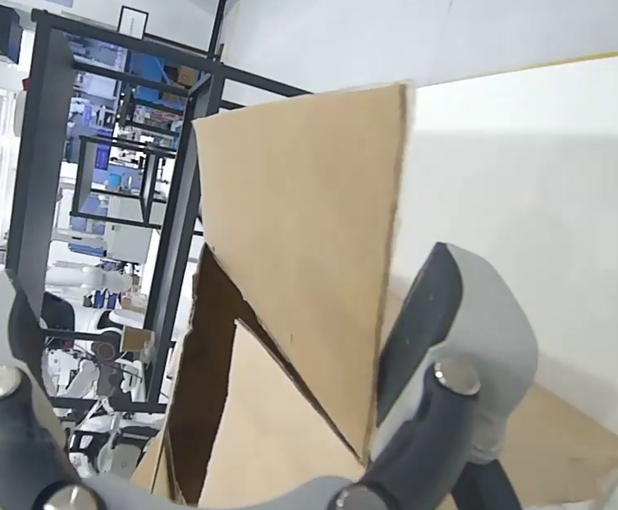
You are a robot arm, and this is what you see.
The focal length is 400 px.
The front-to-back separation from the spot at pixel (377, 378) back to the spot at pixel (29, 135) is 53.2 centimeters.
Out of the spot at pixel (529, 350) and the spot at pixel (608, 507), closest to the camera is the spot at pixel (529, 350).
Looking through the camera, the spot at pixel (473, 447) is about 8.3 centimeters away.
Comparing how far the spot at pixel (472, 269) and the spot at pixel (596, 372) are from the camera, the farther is the spot at pixel (596, 372).
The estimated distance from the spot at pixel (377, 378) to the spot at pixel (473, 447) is 2.2 centimeters.
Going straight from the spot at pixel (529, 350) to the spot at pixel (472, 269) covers 1.9 centimeters.
